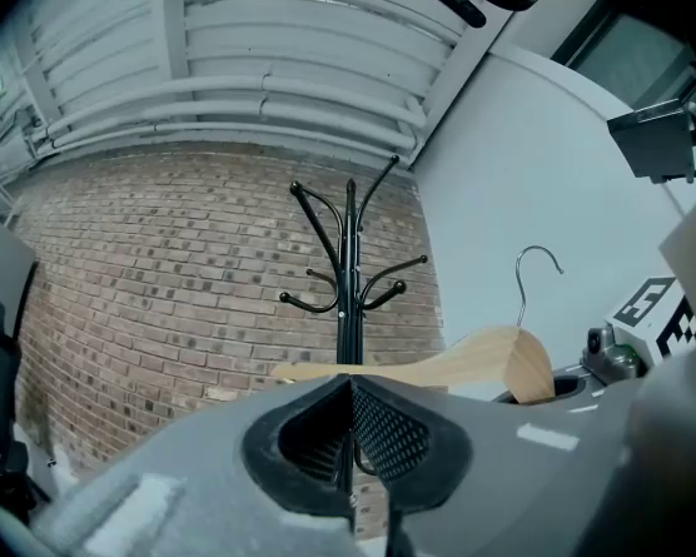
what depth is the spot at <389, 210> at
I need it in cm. 110.5
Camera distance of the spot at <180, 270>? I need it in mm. 642
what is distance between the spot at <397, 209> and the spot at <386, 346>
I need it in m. 0.818
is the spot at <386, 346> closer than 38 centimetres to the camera No.
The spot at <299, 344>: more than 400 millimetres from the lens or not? Yes.
